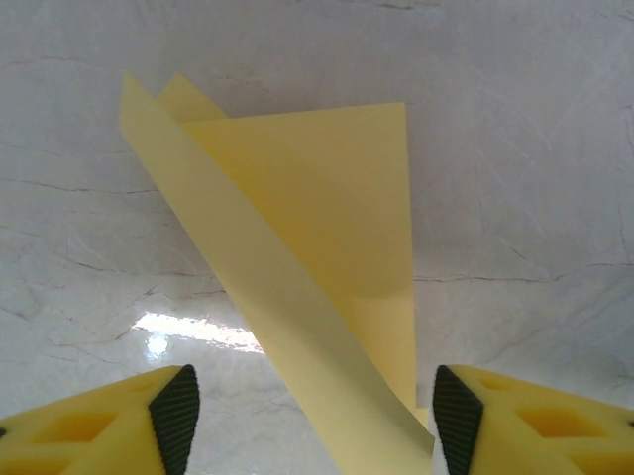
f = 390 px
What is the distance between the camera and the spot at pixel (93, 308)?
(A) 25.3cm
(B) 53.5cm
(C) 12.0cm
(C)
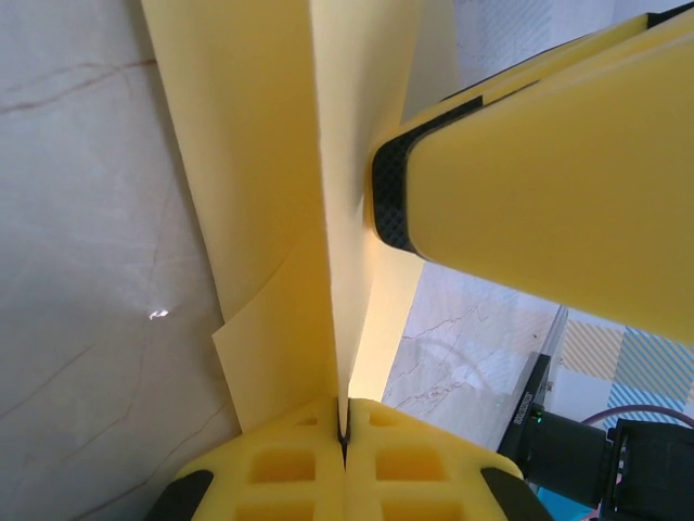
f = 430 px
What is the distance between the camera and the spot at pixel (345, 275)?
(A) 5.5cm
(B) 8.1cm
(B)
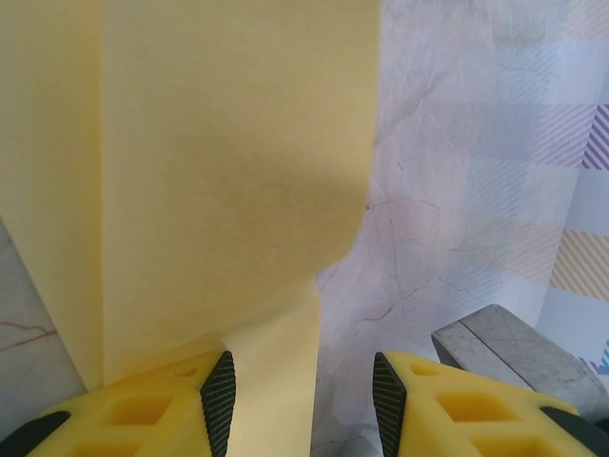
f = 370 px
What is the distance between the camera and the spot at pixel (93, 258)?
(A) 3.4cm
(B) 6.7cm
(B)
